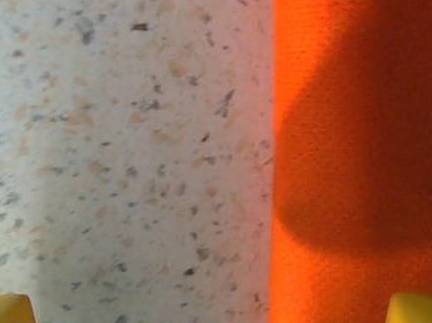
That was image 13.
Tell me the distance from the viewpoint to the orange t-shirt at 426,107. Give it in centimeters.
11.1 cm

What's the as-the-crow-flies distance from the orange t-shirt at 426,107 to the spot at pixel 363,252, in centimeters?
3.6 cm

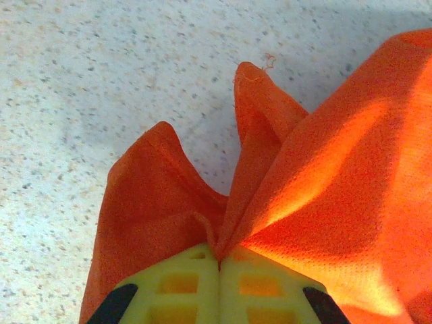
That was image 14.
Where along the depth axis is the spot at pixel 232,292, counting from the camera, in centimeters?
6.1 cm

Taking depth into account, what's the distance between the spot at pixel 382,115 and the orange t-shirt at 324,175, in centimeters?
4.8 cm

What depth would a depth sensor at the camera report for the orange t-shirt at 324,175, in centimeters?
11.8 cm

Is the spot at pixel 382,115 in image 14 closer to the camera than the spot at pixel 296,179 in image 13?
no

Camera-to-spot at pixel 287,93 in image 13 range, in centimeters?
10.7 cm

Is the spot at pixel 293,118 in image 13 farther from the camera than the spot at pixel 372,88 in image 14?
no

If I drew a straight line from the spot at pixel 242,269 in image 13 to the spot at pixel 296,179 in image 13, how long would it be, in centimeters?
2.9 cm

